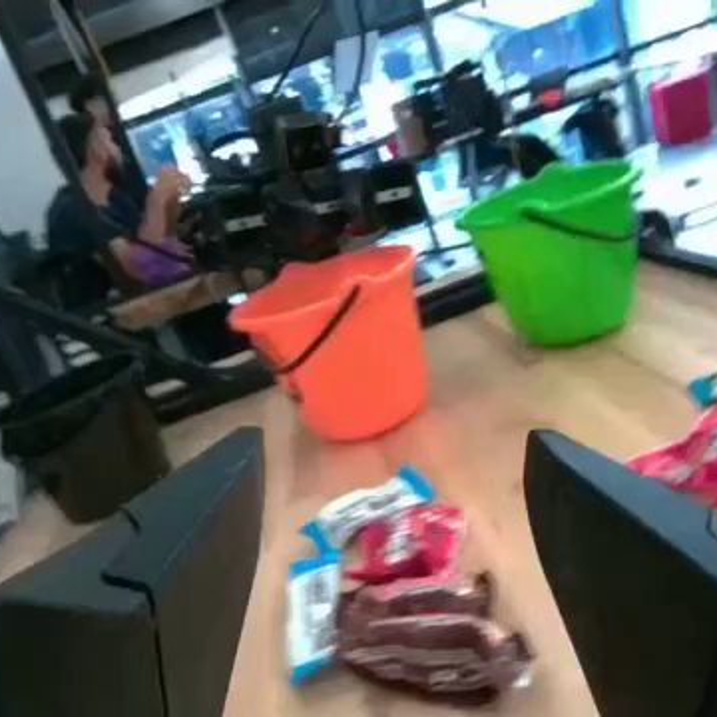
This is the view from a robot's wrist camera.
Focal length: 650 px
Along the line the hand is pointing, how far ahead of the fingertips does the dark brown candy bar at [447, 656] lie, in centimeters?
I'd say 12.8 cm.
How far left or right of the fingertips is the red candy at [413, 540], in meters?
0.025 m right or so.
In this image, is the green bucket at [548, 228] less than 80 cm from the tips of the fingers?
yes
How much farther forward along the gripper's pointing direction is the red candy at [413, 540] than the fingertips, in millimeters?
Estimated 216 mm.
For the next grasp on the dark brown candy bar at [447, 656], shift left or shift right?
Right, no doubt.
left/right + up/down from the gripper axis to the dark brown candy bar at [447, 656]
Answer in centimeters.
Shift 3.3 cm right and 17.1 cm down.
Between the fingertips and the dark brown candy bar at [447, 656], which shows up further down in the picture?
In the picture, the dark brown candy bar at [447, 656] appears further down.
